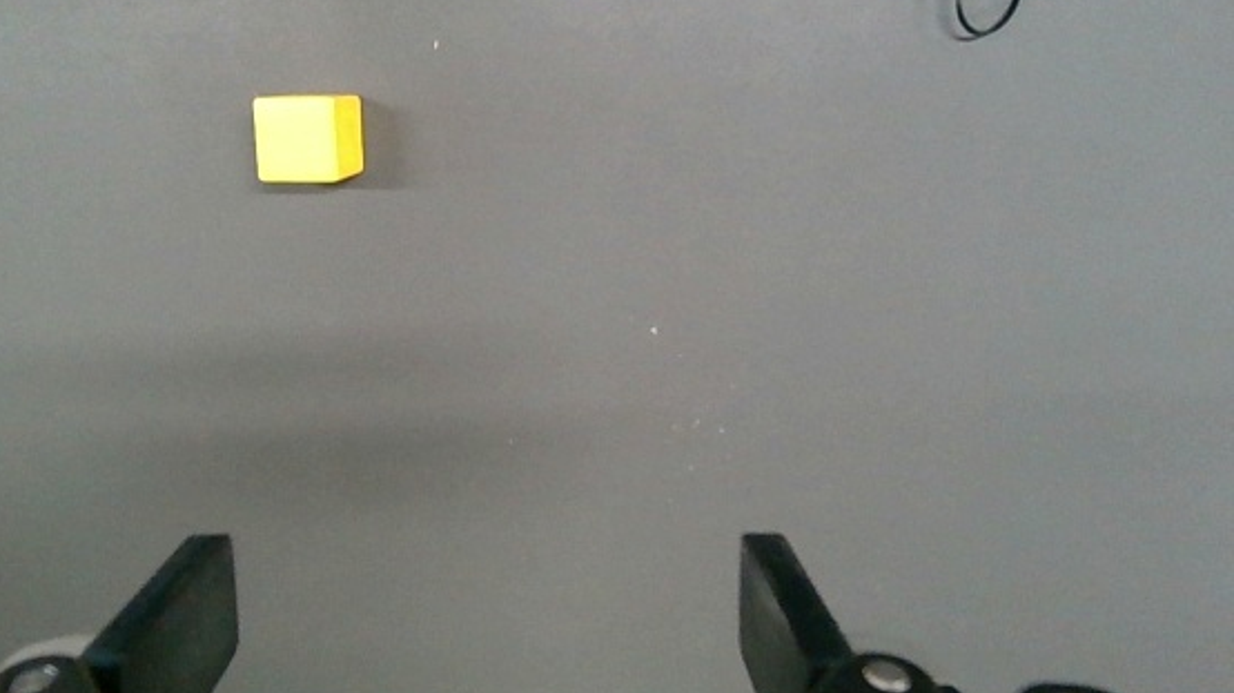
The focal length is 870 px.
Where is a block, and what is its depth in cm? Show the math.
Pixel: (306, 139)
Edges: (255, 139), (364, 139)
Apparent span = 364 − 255 = 109 px
True span ≈ 6.7 cm
Distance from the camera = focal length × true span / apparent span = 870 × 6.7 / 109 = 53.5 cm
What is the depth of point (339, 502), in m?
0.61
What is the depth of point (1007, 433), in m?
0.59
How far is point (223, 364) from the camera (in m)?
0.59
